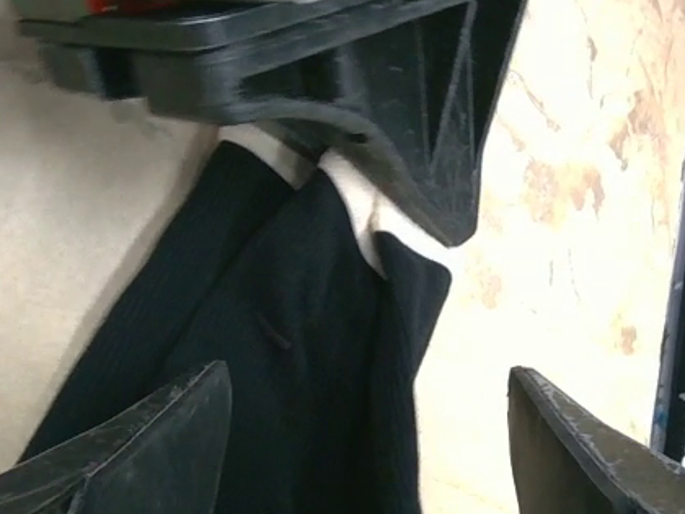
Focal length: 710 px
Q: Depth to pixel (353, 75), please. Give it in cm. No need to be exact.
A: It's roughly 14 cm from the lens.
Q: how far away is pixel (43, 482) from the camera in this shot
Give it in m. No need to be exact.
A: Somewhere near 0.09 m.
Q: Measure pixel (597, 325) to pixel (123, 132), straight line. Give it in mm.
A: Best guess: 191 mm.
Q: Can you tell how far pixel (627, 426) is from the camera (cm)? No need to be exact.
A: About 28 cm from the camera.
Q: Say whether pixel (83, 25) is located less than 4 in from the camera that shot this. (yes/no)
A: No.
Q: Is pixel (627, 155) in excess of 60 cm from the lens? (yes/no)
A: No.
